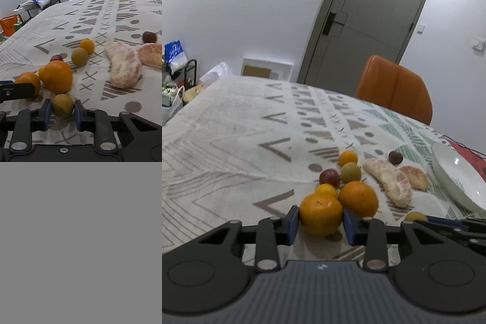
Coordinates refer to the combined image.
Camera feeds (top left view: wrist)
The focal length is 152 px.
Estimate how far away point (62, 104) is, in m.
0.13
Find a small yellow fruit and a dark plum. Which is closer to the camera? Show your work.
Small yellow fruit: pixel (63, 105), depth ≈ 12.9 cm
Dark plum: pixel (149, 37), depth ≈ 20.6 cm
Compare the depths: 12.9 < 20.6
Closer: small yellow fruit
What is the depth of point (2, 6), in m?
2.36
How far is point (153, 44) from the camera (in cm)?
18.5
